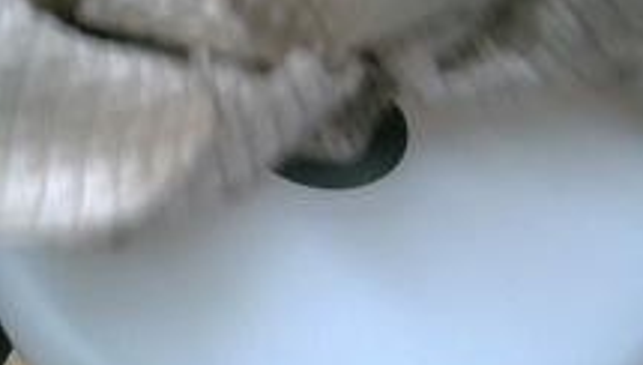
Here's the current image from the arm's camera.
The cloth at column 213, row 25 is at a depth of 7 centimeters.
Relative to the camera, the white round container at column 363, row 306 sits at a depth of 6 centimeters.
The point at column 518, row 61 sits 7 centimeters from the camera.
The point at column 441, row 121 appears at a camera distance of 7 centimeters.
